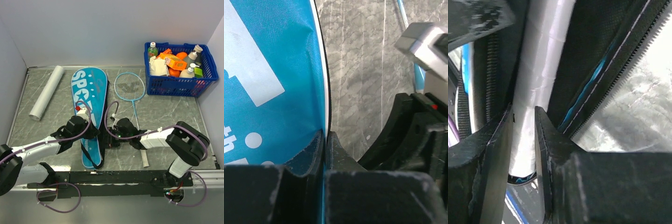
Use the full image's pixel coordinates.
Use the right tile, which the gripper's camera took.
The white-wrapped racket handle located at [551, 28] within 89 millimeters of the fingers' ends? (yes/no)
yes
